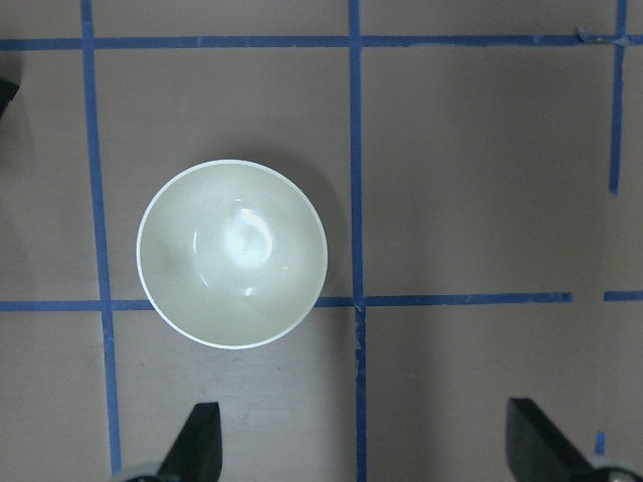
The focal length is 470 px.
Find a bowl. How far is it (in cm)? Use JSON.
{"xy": [233, 250], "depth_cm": 43.9}
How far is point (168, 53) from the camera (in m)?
0.42
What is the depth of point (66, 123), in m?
0.42
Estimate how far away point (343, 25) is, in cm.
42.1
